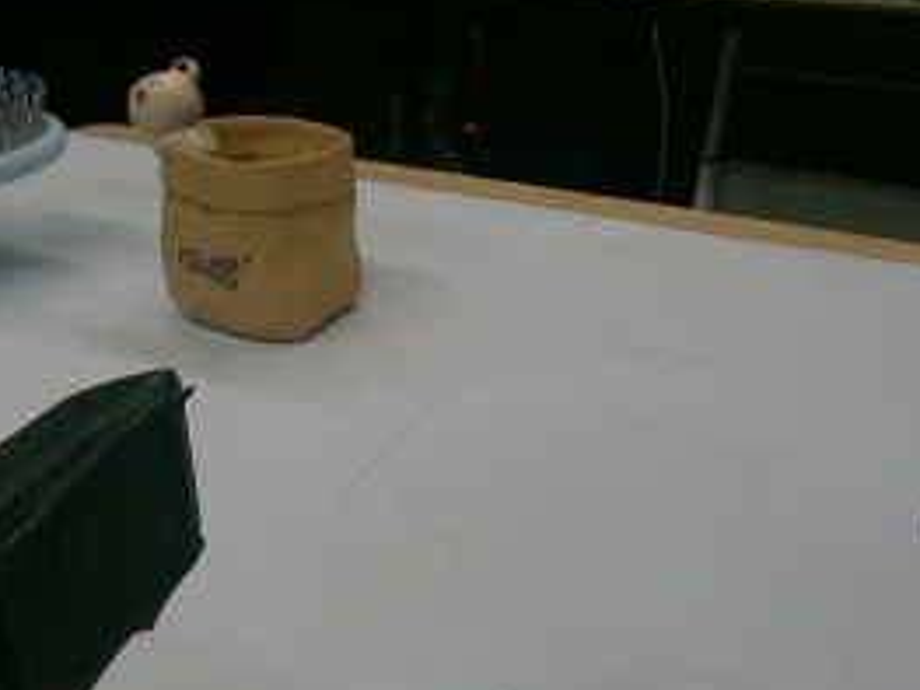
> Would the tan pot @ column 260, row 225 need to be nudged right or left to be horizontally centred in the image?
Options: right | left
right
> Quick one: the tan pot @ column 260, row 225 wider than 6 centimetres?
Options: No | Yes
Yes
